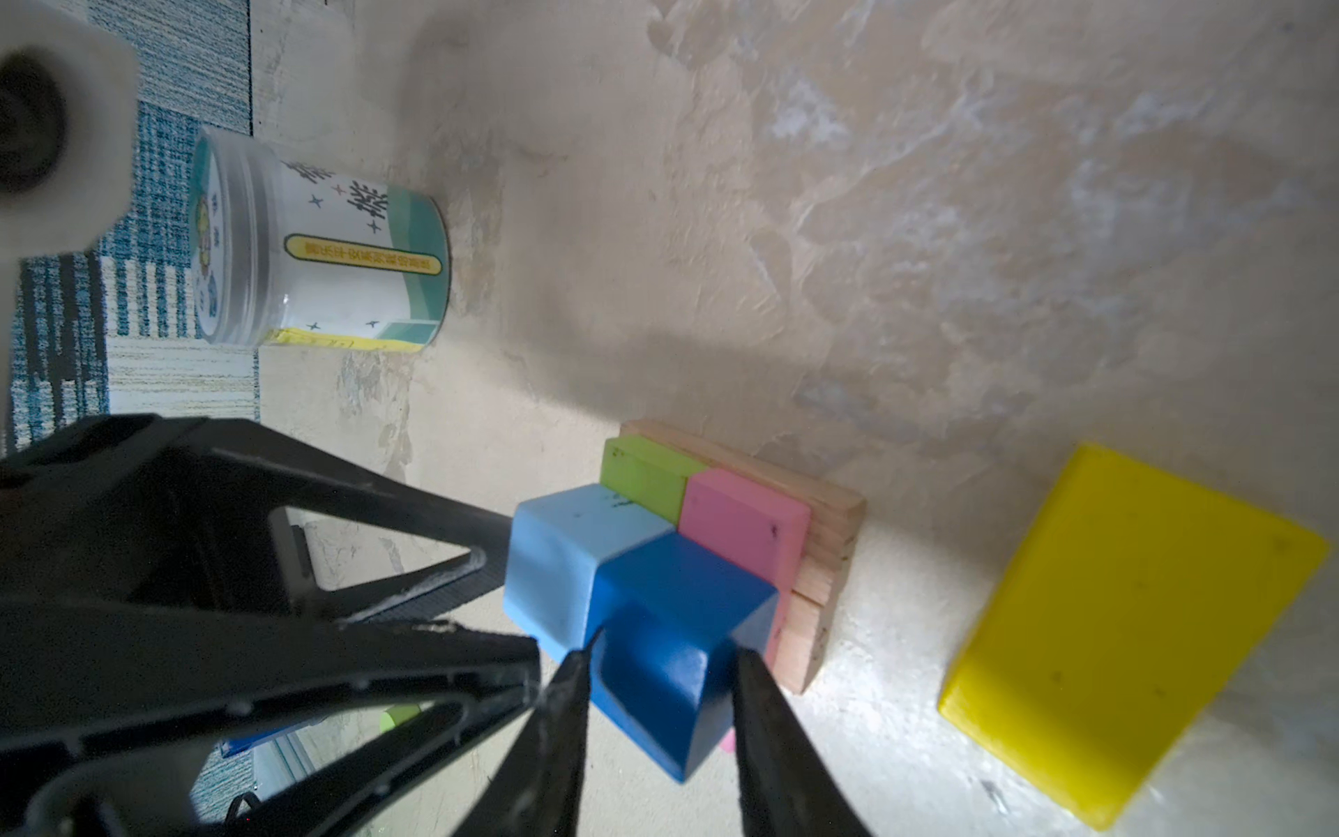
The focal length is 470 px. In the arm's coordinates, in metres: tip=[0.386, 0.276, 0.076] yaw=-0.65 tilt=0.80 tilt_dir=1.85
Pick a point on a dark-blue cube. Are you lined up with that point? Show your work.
Dark-blue cube: pixel (681, 608)
Where the gripper would land if it went straight down: (657, 682)
Offset right in the image ≈ 0.004 m
Offset up in the image ≈ 0.014 m
Image right, in the arm's axes = (cos(yaw), sin(yaw)) = (cos(-0.65), sin(-0.65)) = (0.796, -0.605)
Image up, in the arm's axes = (-sin(yaw), cos(yaw)) = (0.605, 0.796)
Move = offset right * image right + offset up * image up = 0.004 * (0.796, -0.605) + 0.014 * (0.605, 0.796) = (0.012, 0.009) m
Target = tip + move = (0.386, 0.276) + (0.012, 0.009) = (0.398, 0.285) m
Length of the move = sqrt(0.012^2 + 0.009^2) = 0.015 m
Lined up (within 0.02 m)? 0.015 < 0.02, so yes
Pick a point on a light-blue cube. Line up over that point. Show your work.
Light-blue cube: pixel (574, 530)
Where the gripper would land if it went straight down: (657, 682)
Offset right in the image ≈ -0.027 m
Offset up in the image ≈ 0.024 m
Image right, in the arm's axes = (cos(yaw), sin(yaw)) = (cos(-0.65), sin(-0.65)) = (0.796, -0.605)
Image up, in the arm's axes = (-sin(yaw), cos(yaw)) = (0.605, 0.796)
Move = offset right * image right + offset up * image up = -0.027 * (0.796, -0.605) + 0.024 * (0.605, 0.796) = (-0.007, 0.035) m
Target = tip + move = (0.386, 0.276) + (-0.007, 0.035) = (0.379, 0.311) m
Length of the move = sqrt((-0.007)^2 + 0.035^2) = 0.036 m
Lined up to begin with (within 0.02 m)? 0.036 >= 0.02, so no
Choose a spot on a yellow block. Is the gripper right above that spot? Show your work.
Yellow block: pixel (1155, 573)
Where the gripper would land if it went straight down: (657, 682)
Offset right in the image ≈ 0.075 m
Offset up in the image ≈ 0.025 m
Image right, in the arm's axes = (cos(yaw), sin(yaw)) = (cos(-0.65), sin(-0.65)) = (0.796, -0.605)
Image up, in the arm's axes = (-sin(yaw), cos(yaw)) = (0.605, 0.796)
Move = offset right * image right + offset up * image up = 0.075 * (0.796, -0.605) + 0.025 * (0.605, 0.796) = (0.075, -0.025) m
Target = tip + move = (0.386, 0.276) + (0.075, -0.025) = (0.461, 0.251) m
Length of the move = sqrt(0.075^2 + (-0.025)^2) = 0.079 m
Lined up (within 0.02 m)? 0.079 >= 0.02, so no
